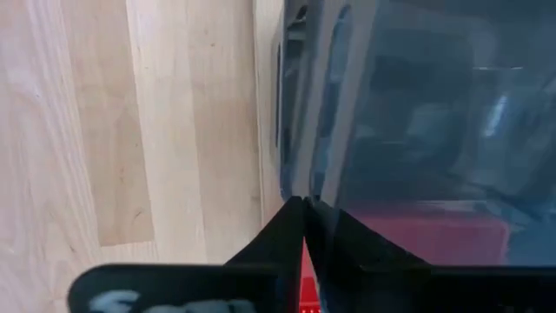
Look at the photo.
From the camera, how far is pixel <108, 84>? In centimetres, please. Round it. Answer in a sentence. The estimated depth of pixel <108, 84> from the camera is 23 cm.
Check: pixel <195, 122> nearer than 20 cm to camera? No.
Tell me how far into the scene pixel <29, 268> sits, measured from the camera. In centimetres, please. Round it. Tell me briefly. Along the camera's viewing axis, pixel <29, 268> is 25 cm out.
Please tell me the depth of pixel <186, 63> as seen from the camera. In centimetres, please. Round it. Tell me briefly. Measured from the camera, pixel <186, 63> is 24 cm away.
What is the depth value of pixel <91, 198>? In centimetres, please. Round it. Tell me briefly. The camera's distance to pixel <91, 198> comes out to 25 cm.
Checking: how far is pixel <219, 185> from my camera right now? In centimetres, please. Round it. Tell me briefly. The range from the camera to pixel <219, 185> is 27 cm.
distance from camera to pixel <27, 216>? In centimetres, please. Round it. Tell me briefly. Pixel <27, 216> sits 24 cm from the camera.
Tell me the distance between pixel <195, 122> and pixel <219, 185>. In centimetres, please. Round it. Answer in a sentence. The direct distance between pixel <195, 122> and pixel <219, 185> works out to 6 cm.
